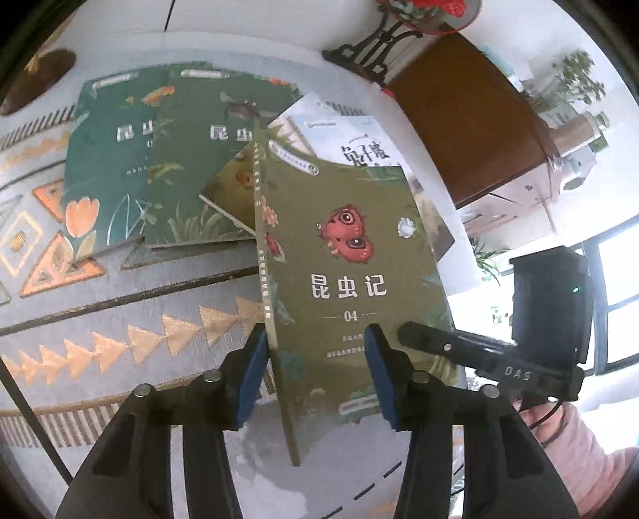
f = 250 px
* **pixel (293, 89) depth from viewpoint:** 257 millimeters.
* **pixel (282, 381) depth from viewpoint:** 113 millimeters.
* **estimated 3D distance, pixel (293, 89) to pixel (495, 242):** 1659 millimeters.
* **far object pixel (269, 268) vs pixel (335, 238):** Pixel (335, 238).
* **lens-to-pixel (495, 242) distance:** 1346 millimeters.
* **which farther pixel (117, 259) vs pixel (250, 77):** Pixel (250, 77).
